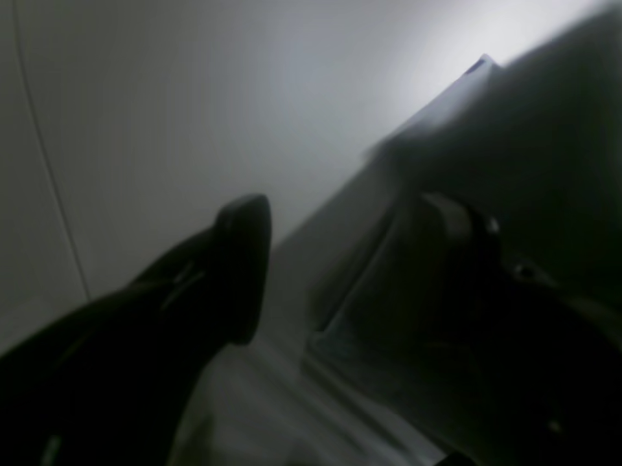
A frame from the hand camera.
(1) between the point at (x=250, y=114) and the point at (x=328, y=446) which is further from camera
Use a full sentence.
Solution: In this photo, of the point at (x=250, y=114) and the point at (x=328, y=446), the more distant one is the point at (x=250, y=114).
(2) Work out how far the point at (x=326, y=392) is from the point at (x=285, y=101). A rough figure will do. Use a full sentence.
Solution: The distance separating the point at (x=326, y=392) and the point at (x=285, y=101) is roughly 18cm.
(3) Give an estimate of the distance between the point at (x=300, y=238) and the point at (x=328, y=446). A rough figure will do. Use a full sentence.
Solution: Between the point at (x=300, y=238) and the point at (x=328, y=446), the distance is 12cm.
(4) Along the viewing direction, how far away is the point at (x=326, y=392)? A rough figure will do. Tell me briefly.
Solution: Measured from the camera, the point at (x=326, y=392) is 19cm away.
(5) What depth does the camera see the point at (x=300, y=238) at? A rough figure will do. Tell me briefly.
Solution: From the lens, the point at (x=300, y=238) is about 21cm away.
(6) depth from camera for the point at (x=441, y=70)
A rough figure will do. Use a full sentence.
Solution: The estimated depth of the point at (x=441, y=70) from the camera is 26cm.
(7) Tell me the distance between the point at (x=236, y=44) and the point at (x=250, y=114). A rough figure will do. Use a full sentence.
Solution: Going straight from the point at (x=236, y=44) to the point at (x=250, y=114) covers 5cm.
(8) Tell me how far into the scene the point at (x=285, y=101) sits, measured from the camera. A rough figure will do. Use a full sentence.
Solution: In this image, the depth of the point at (x=285, y=101) is roughly 23cm.
